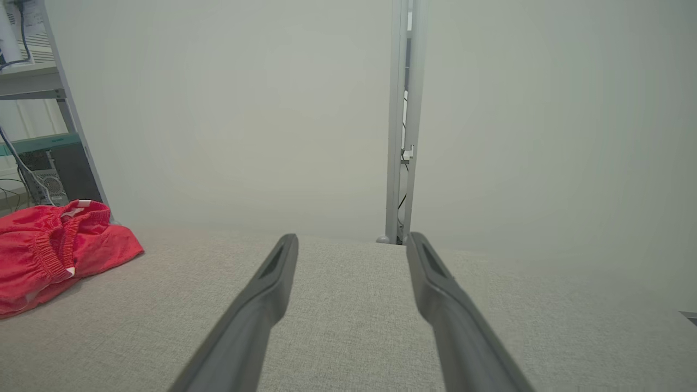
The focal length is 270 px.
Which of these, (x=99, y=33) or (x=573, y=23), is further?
(x=99, y=33)

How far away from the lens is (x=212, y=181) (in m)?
0.790

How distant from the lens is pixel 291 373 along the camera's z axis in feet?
0.754

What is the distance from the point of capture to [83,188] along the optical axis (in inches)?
55.72

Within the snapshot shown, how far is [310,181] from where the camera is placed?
0.739m

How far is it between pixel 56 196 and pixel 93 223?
1387 millimetres

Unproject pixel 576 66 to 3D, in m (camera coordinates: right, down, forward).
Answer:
(0.478, -0.317, 0.535)

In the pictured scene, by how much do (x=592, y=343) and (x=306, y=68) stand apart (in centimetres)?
70.3

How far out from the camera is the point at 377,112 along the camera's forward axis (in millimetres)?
646

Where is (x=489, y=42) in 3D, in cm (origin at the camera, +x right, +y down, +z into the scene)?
(30.1, -37.3, 55.6)

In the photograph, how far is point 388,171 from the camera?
0.694m

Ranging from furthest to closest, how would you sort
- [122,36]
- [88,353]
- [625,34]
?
[122,36]
[625,34]
[88,353]

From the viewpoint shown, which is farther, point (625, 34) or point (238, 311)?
point (625, 34)

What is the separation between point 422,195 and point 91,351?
67.0 cm

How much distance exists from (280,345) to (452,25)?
0.677 m

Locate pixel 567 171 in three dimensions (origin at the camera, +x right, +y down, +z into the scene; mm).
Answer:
(514, -108, 612)

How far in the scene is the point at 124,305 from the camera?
31.4 centimetres

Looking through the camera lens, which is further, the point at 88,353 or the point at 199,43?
the point at 199,43

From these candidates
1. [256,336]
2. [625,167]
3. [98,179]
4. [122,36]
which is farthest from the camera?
[98,179]

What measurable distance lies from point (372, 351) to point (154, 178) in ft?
2.896

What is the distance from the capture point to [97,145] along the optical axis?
31.96 inches

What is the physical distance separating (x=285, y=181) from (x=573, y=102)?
0.706 m

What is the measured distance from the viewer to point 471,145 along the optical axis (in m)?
0.639
